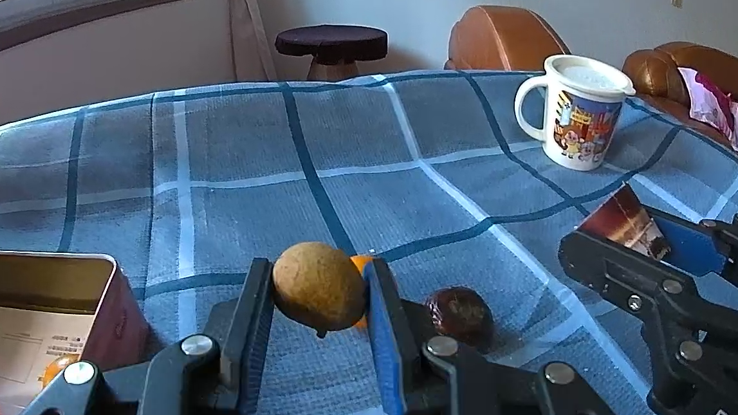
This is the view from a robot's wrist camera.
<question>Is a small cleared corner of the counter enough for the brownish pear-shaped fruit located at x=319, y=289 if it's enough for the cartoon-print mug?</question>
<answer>Yes</answer>
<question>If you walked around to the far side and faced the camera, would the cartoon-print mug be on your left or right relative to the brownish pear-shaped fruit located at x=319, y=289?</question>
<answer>Left</answer>
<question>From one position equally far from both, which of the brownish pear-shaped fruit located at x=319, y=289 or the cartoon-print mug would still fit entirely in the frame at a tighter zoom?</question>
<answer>The brownish pear-shaped fruit</answer>
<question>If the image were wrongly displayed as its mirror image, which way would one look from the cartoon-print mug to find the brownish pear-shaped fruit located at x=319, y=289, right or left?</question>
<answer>Right</answer>
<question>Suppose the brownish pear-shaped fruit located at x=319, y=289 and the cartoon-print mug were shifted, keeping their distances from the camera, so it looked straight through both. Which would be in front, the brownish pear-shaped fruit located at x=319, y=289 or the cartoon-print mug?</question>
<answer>The brownish pear-shaped fruit</answer>
